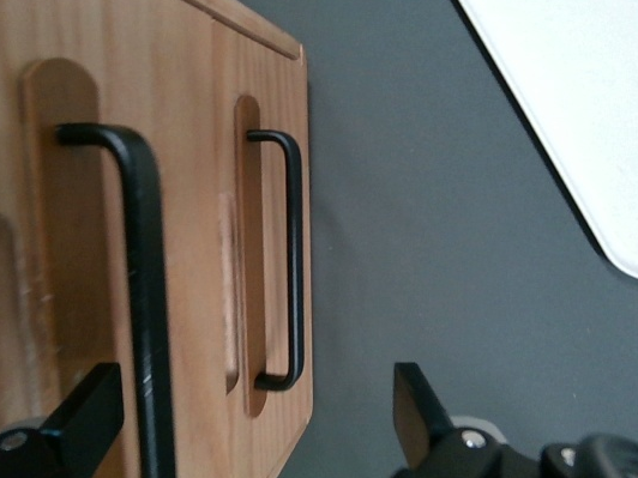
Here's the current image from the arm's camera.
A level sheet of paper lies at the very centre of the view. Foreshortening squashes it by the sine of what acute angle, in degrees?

~70 degrees.

